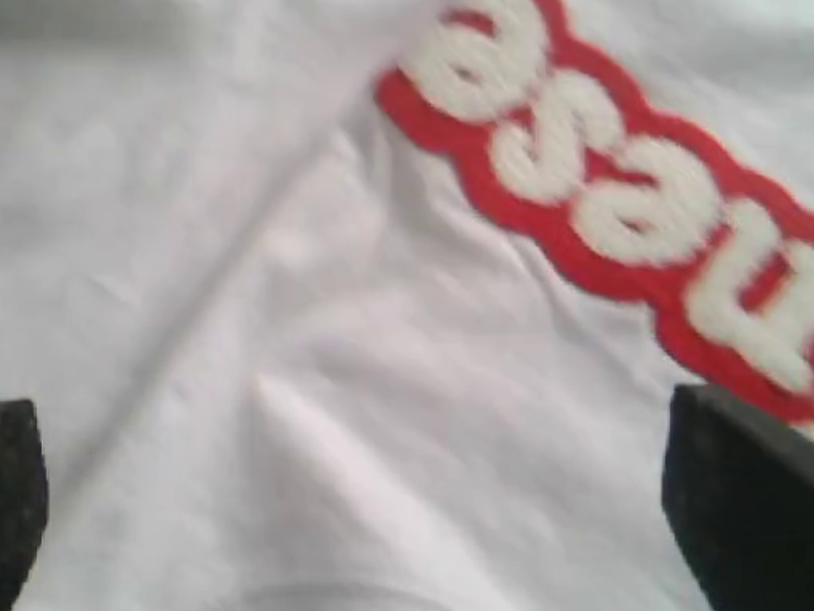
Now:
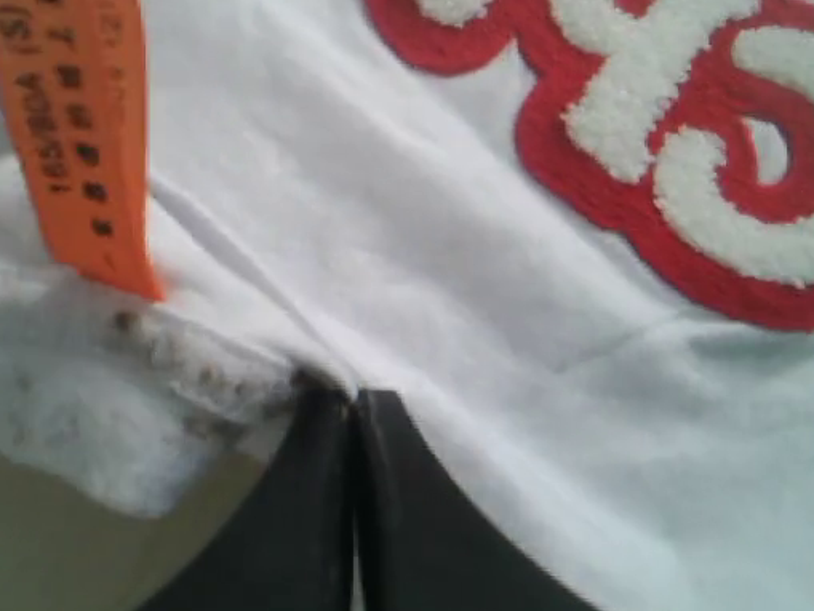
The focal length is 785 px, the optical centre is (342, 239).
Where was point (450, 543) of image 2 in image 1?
on the gripper
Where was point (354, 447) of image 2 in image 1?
on the gripper
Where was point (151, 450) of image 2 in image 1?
out of view
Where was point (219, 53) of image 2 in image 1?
[643, 538]
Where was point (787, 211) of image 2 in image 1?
out of view
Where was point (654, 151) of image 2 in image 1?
out of view
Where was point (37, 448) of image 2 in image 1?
out of view
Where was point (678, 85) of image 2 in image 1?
out of view
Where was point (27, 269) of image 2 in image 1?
out of view
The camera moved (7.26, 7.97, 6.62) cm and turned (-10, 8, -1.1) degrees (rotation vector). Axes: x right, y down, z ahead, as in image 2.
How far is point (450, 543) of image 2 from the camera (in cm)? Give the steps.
In image 1: it moves with the camera, so can't triangulate
Depth by eye ≈ 7.6 cm
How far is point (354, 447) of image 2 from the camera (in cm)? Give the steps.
In image 1: it moves with the camera, so can't triangulate
Depth by eye ≈ 9.9 cm
